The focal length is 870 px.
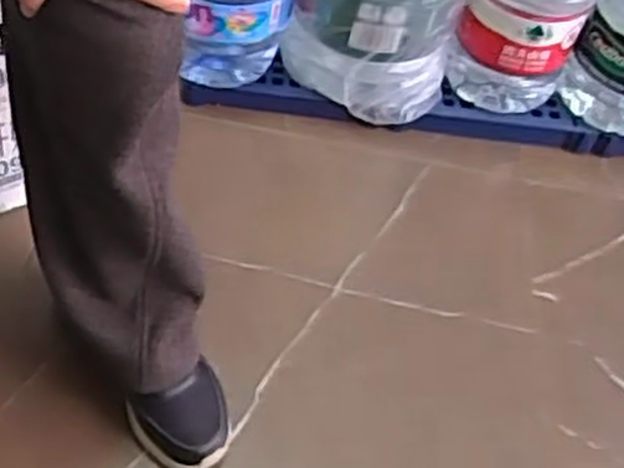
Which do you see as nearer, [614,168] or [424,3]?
[424,3]

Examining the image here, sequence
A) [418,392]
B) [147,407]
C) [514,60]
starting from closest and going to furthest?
[147,407] < [418,392] < [514,60]

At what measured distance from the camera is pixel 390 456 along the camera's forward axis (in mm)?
916

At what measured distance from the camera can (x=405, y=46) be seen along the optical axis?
42.79 inches

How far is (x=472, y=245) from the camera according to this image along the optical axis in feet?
3.710

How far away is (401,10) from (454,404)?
1.470 feet

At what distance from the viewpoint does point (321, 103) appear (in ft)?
3.872

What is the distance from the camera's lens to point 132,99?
1.948ft

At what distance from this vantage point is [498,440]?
36.98 inches

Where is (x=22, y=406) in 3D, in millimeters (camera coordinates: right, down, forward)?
(-302, 181, 888)

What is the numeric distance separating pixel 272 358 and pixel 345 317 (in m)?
0.106

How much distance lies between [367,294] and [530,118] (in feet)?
1.162

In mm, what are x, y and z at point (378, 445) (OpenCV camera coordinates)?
(64, 212, 926)

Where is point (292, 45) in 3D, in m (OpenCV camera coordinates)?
(-0.027, -0.254, 1.162)

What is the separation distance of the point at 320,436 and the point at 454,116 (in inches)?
19.39

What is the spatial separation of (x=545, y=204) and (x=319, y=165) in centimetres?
28.9

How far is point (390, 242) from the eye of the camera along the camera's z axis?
3.633 feet

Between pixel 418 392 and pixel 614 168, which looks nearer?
pixel 418 392

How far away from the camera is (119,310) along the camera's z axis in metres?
0.830

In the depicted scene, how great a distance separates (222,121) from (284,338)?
31.7 cm

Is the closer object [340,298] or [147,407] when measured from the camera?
[147,407]

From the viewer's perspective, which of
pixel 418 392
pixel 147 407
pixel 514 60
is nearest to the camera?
pixel 147 407

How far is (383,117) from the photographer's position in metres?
1.174
